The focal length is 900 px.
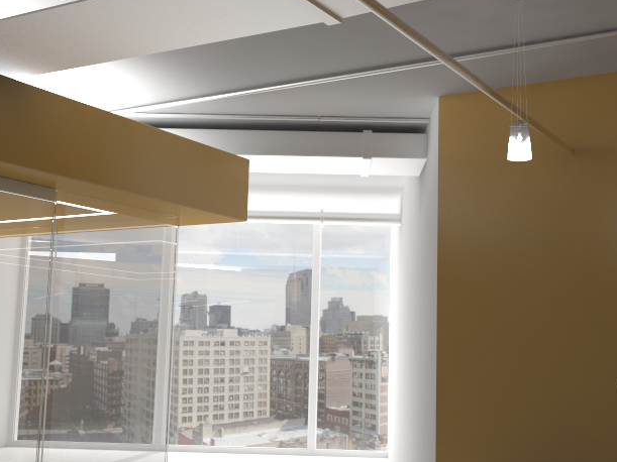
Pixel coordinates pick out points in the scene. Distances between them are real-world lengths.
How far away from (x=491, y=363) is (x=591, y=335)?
98 centimetres

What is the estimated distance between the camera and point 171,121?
10.5 meters

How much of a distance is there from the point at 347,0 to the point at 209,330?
12.1 meters

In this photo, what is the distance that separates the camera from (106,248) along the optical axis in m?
8.75

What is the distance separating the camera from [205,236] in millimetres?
17230

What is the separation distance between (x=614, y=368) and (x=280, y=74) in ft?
13.4

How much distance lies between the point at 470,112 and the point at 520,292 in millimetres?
1880

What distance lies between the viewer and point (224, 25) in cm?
604

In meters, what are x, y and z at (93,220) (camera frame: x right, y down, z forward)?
(-2.07, -0.10, 8.62)

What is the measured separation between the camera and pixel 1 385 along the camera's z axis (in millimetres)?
7632

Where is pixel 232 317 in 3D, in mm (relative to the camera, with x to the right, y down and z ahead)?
(-1435, 1636, 16986)

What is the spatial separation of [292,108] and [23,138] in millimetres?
3308

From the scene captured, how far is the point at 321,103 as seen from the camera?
9550 mm

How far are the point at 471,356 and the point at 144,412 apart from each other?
3320mm

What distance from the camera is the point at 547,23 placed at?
7.11 m

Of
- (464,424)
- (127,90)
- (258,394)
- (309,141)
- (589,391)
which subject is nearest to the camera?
(589,391)

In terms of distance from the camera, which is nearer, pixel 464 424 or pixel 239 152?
pixel 464 424

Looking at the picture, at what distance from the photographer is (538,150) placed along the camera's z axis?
852cm

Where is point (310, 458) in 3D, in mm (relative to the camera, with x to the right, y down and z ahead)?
(36, 4098, 16112)

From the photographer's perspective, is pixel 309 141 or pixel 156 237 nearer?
pixel 156 237

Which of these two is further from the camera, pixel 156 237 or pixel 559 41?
pixel 156 237

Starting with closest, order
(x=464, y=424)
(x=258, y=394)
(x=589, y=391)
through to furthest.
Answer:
(x=589, y=391)
(x=464, y=424)
(x=258, y=394)

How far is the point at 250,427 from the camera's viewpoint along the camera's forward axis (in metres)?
16.7
